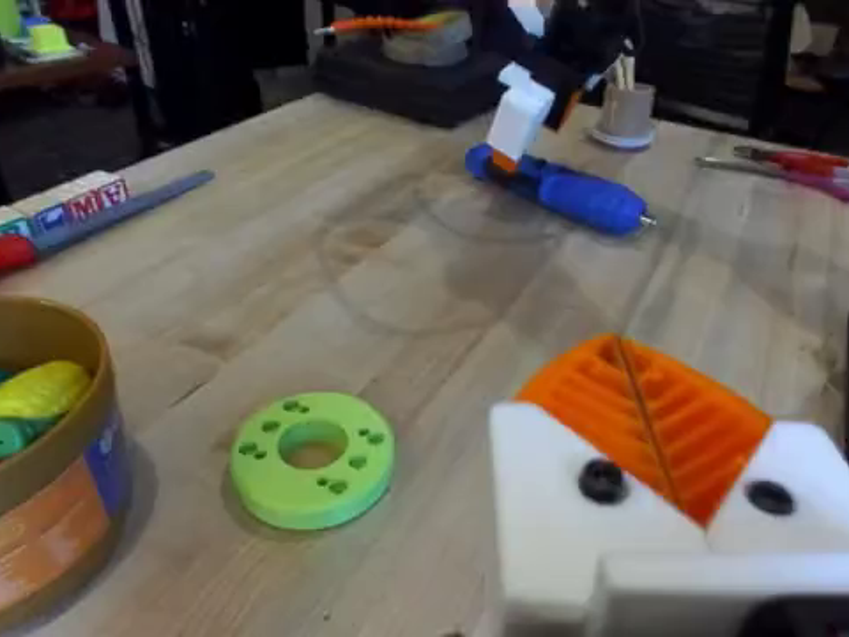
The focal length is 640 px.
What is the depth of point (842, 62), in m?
1.650
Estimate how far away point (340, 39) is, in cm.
91.3
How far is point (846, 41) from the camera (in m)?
1.679
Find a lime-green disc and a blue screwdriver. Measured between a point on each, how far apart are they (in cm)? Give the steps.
Lime-green disc: pixel (313, 430), depth ≈ 37.5 cm
Blue screwdriver: pixel (589, 200), depth ≈ 60.4 cm
Difference in the image plane ≈ 27.3 cm
Depth difference = 60.4 - 37.5 = 22.9 cm
Distance = sqrt(difference in the image plane^2 + depth difference^2) = sqrt(27.3^2 + 22.9^2) = 35.6 cm
